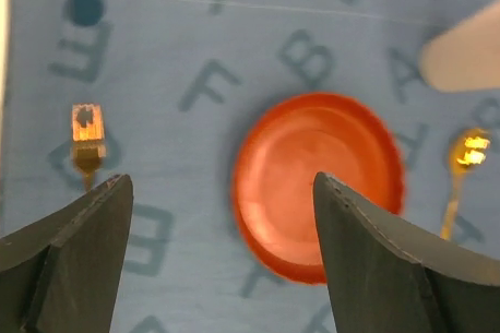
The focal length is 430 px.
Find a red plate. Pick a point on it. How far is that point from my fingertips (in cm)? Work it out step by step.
Where the fingertips would meet: pixel (221, 184), depth ≈ 14.9 cm
Red plate: pixel (313, 133), depth ≈ 40.7 cm
Forward = object depth - fingertip depth = 40.7 - 14.9 = 25.8 cm
Right of the fingertips ≈ 9.0 cm
Down from the fingertips ≈ -1.5 cm
Straight-line distance = √(forward² + right² + down²) = √(25.8² + 9.0² + (-1.5)²) = 27.4 cm
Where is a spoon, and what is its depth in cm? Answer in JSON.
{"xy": [468, 150], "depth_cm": 44.5}
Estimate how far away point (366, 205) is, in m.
0.111
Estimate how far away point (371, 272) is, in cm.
9.0
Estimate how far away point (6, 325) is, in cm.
6.5
